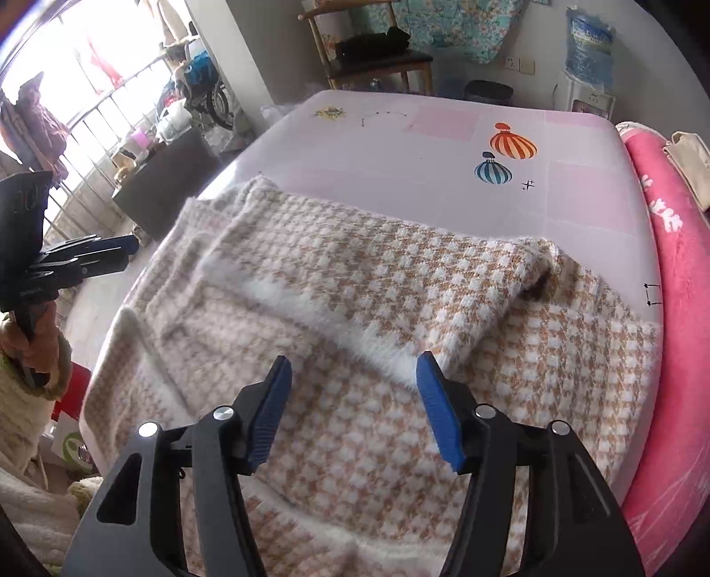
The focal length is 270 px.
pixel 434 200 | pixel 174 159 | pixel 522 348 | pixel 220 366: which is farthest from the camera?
pixel 174 159

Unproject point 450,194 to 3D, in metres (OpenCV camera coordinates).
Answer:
(0.095, -0.096, 0.241)

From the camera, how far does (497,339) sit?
0.138 metres

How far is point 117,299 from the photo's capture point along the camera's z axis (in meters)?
1.160

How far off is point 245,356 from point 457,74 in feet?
5.378

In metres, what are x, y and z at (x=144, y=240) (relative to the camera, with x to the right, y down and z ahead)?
(-1.251, -0.317, 1.275)

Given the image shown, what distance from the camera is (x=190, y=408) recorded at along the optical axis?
6.87 inches

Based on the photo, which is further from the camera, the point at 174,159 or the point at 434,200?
the point at 174,159

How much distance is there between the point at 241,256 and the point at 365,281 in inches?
3.99

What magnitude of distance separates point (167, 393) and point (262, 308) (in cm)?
13.1

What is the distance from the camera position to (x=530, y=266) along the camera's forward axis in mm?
133

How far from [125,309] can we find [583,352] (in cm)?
41.7

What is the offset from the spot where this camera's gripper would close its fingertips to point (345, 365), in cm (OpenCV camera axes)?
(-0.5, 0.5, 2.6)

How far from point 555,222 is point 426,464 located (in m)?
0.224

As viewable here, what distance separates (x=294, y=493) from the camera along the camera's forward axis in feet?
0.401

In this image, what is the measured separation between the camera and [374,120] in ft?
1.186

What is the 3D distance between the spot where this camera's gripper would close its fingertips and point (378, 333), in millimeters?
34

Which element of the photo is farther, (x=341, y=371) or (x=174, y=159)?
(x=174, y=159)

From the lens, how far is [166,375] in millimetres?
202

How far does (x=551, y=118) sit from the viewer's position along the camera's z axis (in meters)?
0.265

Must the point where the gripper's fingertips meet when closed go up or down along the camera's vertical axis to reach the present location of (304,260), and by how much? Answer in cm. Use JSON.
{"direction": "up", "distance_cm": 5.9}

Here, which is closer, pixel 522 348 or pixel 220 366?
pixel 522 348

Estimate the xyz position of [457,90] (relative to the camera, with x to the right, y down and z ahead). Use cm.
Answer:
(57.7, -111.9, 112.2)

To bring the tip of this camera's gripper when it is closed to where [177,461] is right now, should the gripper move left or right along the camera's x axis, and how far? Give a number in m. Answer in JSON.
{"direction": "left", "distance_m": 0.057}

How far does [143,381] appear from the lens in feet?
0.687

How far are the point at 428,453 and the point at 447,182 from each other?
24.3cm

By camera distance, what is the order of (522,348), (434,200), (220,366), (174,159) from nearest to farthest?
(522,348) → (220,366) → (434,200) → (174,159)
